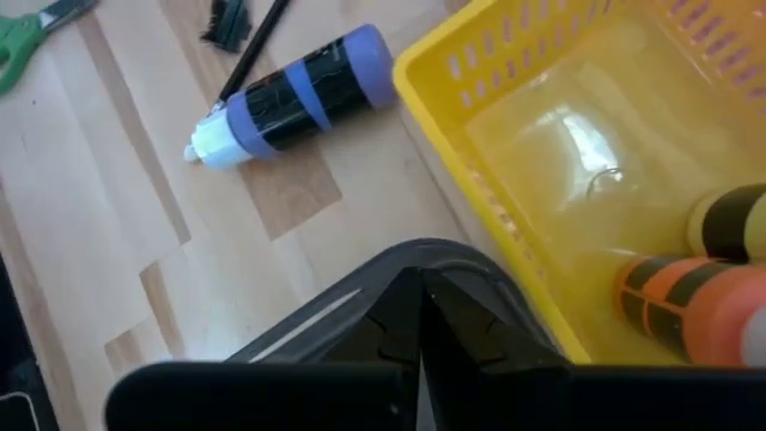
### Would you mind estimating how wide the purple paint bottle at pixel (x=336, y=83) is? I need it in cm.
Approximately 2.9 centimetres

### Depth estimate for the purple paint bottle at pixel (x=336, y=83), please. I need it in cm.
Approximately 16.3 centimetres

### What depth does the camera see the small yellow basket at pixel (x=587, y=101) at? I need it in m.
Approximately 0.161 metres

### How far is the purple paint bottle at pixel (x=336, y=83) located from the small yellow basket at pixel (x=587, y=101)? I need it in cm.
Approximately 10.5 centimetres

